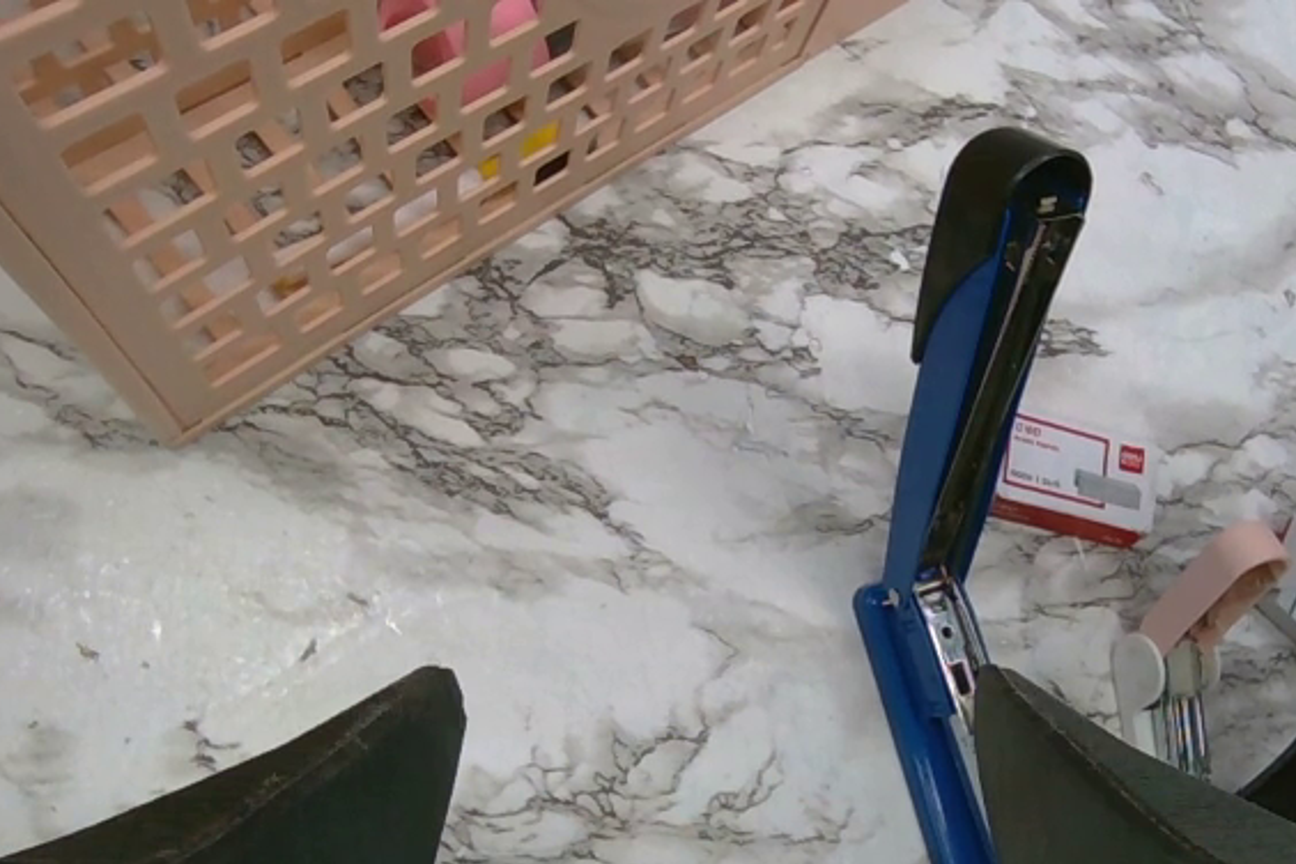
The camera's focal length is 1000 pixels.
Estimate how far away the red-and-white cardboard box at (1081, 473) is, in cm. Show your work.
Physical size ≈ 3.9 cm
Edge pixels: (1067, 533), (1092, 430)
Size in pixels = √((1092 − 1067)² + (533 − 430)²) = 106 px
Distance from the camera = focal length × physical size / size in pixels = 1000 × 3.9 / 106 = 36.8 cm
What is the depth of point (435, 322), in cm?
31.1
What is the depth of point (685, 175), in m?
0.347
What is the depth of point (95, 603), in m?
0.270
